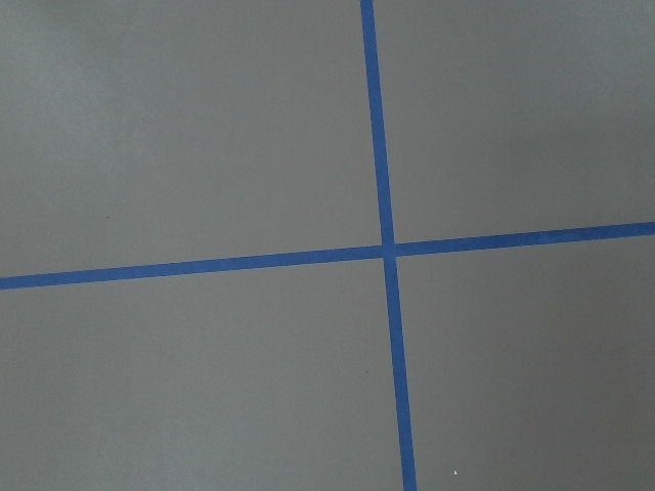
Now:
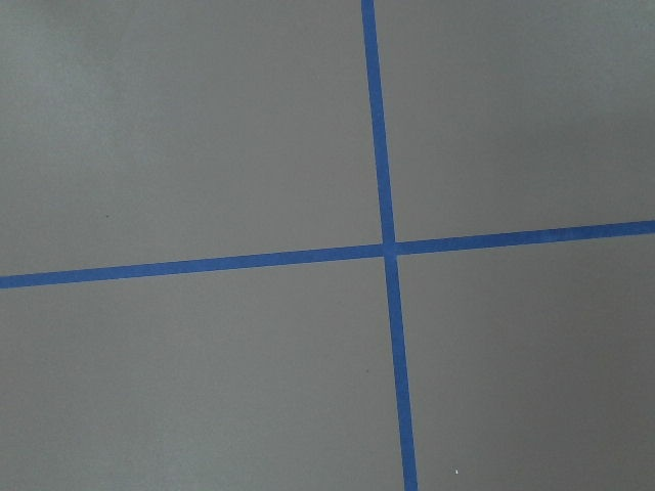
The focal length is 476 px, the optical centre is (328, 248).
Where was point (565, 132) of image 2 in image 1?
[564, 134]
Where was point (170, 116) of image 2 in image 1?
[170, 117]
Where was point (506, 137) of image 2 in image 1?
[505, 139]
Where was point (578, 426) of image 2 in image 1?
[577, 426]
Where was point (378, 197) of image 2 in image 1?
[377, 199]
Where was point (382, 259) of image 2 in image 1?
[381, 260]
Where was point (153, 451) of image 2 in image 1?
[152, 452]
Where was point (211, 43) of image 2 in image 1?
[211, 45]
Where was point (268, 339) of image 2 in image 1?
[268, 340]
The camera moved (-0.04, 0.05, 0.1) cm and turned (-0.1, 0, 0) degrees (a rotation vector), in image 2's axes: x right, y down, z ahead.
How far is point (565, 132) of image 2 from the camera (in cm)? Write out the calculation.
In image 1: (564, 134)
Lens distortion: small
Without the rotation = (564, 134) rotated by (0.1, 0, 0) degrees = (564, 133)
Shift in x = 564 - 565 = -1 px, too small to triangulate
Estimated depth ≈ 36.5 cm
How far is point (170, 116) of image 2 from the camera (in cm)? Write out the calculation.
In image 1: (170, 117)
Lens distortion: small
Without the rotation = (170, 117) rotated by (0.1, 0, 0) degrees = (170, 116)
Shift in x = 170 - 170 = 0 px, too small to triangulate
Estimated depth ≈ 38.8 cm
